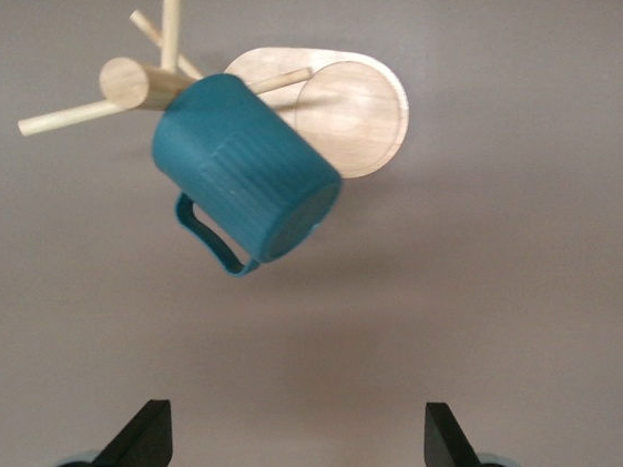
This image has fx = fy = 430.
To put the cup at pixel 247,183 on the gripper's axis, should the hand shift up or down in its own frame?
up
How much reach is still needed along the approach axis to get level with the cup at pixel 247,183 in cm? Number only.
8.1
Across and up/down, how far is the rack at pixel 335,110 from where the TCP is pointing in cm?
1.9 to the right, 18.9 up
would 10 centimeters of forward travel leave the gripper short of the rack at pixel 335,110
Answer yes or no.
Yes.
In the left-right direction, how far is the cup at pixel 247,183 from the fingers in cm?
3.4 to the left
